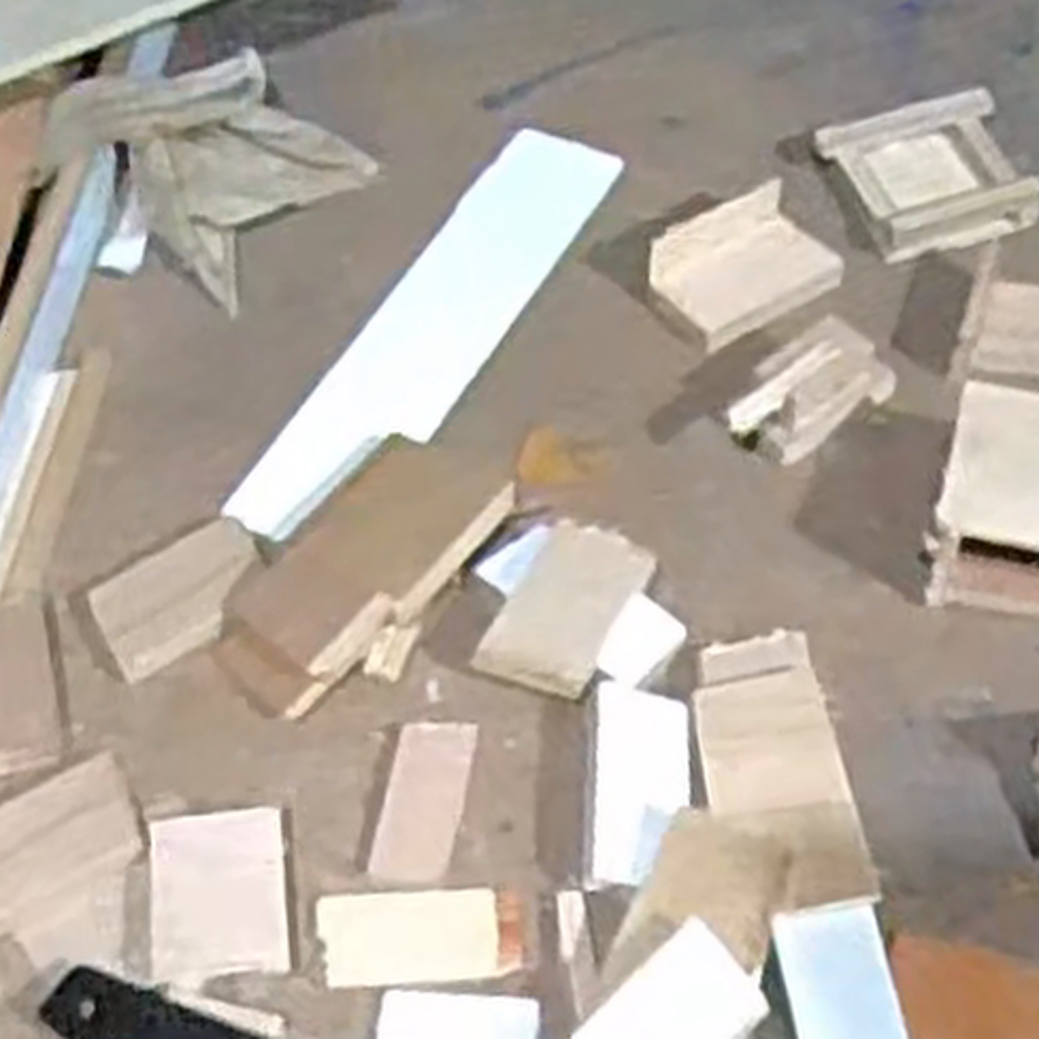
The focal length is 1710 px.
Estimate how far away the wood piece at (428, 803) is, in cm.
78.0
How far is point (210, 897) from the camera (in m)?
0.75
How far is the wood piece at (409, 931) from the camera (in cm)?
74.7
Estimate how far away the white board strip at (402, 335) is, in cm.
95.9
